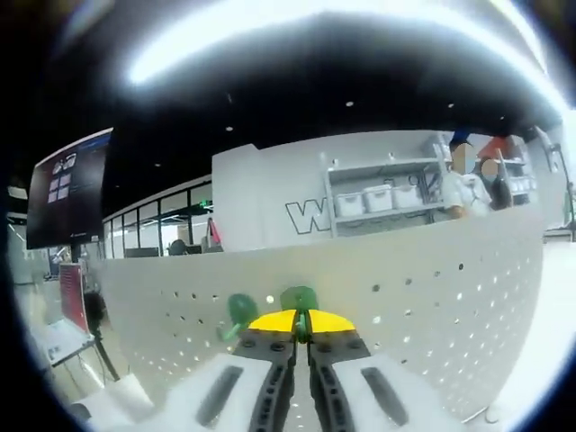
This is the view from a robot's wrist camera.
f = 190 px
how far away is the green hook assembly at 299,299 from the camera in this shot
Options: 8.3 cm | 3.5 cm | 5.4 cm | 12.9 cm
12.9 cm

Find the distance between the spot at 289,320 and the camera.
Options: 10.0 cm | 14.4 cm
10.0 cm

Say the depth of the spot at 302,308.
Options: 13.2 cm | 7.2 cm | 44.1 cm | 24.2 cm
13.2 cm

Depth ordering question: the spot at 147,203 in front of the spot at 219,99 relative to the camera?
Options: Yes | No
No

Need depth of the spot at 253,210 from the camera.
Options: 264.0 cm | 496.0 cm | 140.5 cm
264.0 cm

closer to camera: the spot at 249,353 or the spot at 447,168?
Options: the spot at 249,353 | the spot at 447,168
the spot at 249,353

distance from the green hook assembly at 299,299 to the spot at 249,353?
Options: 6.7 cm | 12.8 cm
6.7 cm

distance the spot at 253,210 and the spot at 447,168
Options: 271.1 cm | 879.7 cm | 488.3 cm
271.1 cm

